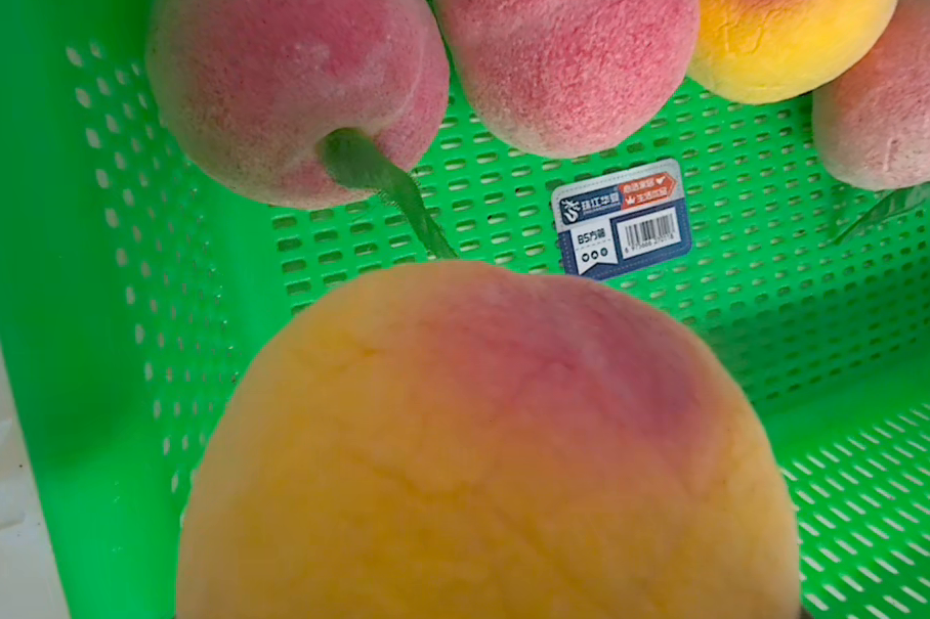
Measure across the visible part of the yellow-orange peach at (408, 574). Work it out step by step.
Real span: about 6.9 cm
Endpoints: (177, 574), (800, 574)
Apparent span = 800 - 177 = 623 px
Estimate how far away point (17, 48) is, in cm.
11.2
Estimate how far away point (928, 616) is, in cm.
20.7
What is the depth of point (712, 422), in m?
0.077
